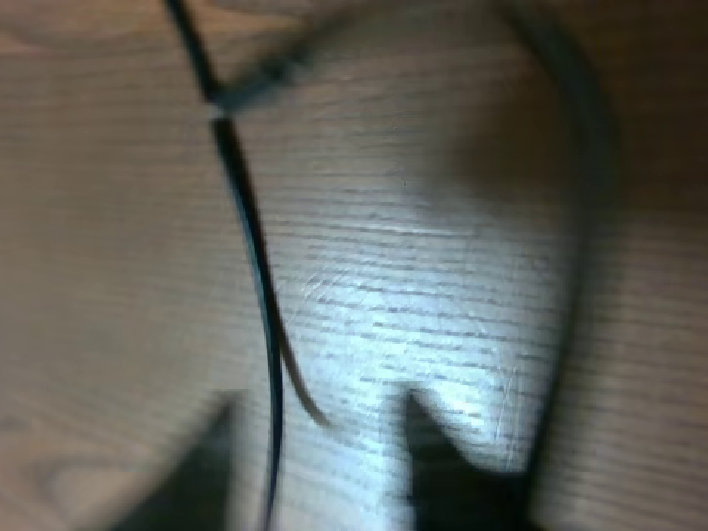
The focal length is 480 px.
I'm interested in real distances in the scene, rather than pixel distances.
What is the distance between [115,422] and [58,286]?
0.07 m

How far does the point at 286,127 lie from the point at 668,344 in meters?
0.12

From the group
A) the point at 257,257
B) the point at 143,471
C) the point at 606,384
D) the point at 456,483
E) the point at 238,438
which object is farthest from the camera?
the point at 143,471

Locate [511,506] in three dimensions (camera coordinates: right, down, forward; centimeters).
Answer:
(1.9, 2.9, 5.9)

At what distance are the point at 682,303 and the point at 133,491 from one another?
0.23 m

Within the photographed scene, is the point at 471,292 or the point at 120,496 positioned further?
the point at 120,496

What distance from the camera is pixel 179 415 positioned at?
19.6cm

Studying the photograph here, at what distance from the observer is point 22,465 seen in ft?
0.82

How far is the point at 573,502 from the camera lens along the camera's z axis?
0.494 feet

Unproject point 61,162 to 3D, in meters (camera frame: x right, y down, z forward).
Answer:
(-0.114, -0.040, 0.176)

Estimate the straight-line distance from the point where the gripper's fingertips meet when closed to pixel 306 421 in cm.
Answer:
8.4

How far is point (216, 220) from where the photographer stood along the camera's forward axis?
0.528 ft

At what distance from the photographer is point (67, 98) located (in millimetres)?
165

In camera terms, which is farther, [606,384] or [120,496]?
[120,496]

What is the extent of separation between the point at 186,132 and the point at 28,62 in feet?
0.24

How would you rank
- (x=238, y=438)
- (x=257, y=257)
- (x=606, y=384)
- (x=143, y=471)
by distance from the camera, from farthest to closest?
(x=143, y=471), (x=238, y=438), (x=257, y=257), (x=606, y=384)

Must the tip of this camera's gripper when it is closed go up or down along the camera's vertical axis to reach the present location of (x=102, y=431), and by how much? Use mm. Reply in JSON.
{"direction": "down", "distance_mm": 44}

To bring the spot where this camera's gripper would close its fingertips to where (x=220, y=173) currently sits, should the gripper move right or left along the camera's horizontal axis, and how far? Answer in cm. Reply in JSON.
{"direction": "left", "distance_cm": 3.5}

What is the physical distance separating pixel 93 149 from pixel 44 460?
7.03 inches

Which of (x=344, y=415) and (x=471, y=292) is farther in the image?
(x=344, y=415)

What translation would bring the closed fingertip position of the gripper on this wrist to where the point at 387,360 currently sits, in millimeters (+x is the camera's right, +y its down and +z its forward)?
(20, -4, 62)

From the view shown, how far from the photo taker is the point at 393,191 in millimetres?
139

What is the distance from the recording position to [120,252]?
0.18 meters

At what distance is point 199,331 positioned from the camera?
178 mm

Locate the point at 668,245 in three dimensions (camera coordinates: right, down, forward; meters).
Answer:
(0.075, -0.005, 0.122)

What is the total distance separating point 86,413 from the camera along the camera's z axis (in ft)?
0.71

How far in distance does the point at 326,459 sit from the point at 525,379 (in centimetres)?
7.8
